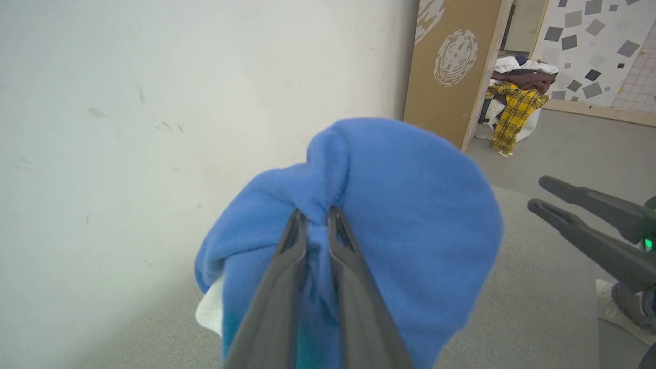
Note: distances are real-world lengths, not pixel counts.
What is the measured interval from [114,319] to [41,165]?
11.41 inches

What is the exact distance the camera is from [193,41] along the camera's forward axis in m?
0.367

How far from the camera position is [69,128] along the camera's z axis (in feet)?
0.976

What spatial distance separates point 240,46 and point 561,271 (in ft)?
2.043

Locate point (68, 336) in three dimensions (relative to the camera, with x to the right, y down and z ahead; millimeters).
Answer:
(-404, 247, 373)

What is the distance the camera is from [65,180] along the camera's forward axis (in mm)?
312

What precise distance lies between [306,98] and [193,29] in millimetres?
260

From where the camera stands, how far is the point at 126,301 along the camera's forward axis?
427 mm

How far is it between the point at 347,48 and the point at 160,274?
63.1cm

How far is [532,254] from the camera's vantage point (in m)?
0.400

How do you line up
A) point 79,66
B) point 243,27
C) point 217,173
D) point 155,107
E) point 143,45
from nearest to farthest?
point 79,66 < point 143,45 < point 155,107 < point 243,27 < point 217,173

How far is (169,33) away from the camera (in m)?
0.341

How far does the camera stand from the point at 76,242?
1.128 feet

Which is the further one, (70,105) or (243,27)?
(243,27)

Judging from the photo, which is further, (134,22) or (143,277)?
(143,277)

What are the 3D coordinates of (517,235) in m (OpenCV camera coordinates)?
(0.337, 0.098, 0.437)

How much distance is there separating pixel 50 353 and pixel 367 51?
87.7 centimetres

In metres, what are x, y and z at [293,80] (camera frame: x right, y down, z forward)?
(-0.067, -0.207, 0.529)

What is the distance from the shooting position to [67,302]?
14.08 inches

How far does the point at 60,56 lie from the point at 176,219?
0.277 metres

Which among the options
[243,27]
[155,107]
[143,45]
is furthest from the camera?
[243,27]

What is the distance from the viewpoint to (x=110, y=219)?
367 mm

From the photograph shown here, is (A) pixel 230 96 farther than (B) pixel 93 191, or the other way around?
(A) pixel 230 96
